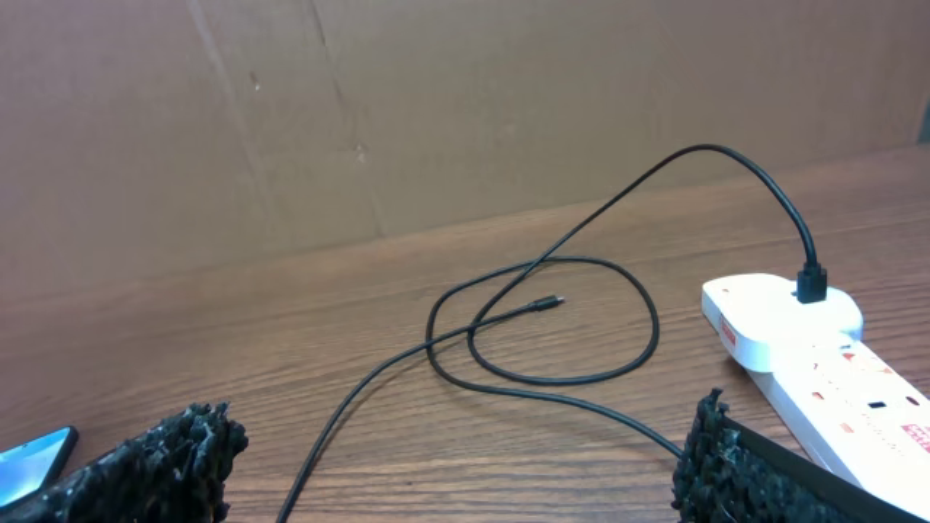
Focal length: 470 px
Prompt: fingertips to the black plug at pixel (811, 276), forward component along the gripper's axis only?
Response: Approx. 0.169 meters.

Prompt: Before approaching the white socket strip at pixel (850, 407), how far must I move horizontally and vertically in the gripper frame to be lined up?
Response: To line the gripper up with the white socket strip at pixel (850, 407) in its own frame, it should move 0.203 meters to the right and 0.101 meters down.

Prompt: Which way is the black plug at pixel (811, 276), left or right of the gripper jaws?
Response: That's right.

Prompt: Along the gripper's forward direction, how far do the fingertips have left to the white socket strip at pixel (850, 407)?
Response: Looks like 0.120 meters.

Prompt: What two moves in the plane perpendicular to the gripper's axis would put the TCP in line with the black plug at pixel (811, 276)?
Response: Aligning the claw with the black plug at pixel (811, 276) in the tool frame takes 0.200 meters to the right and 0.049 meters down.

